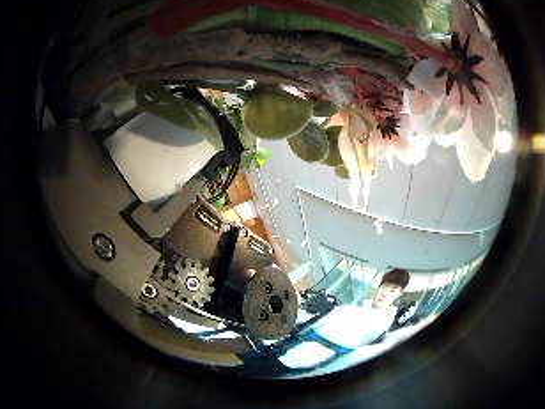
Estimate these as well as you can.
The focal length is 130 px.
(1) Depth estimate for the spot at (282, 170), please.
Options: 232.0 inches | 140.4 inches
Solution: 140.4 inches
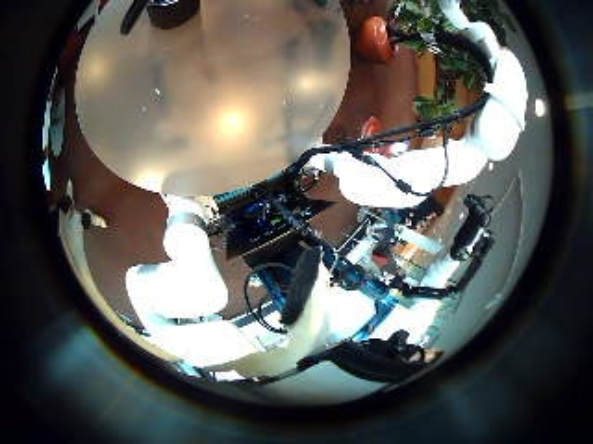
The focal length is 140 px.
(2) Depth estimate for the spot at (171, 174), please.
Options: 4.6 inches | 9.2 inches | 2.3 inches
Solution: 9.2 inches
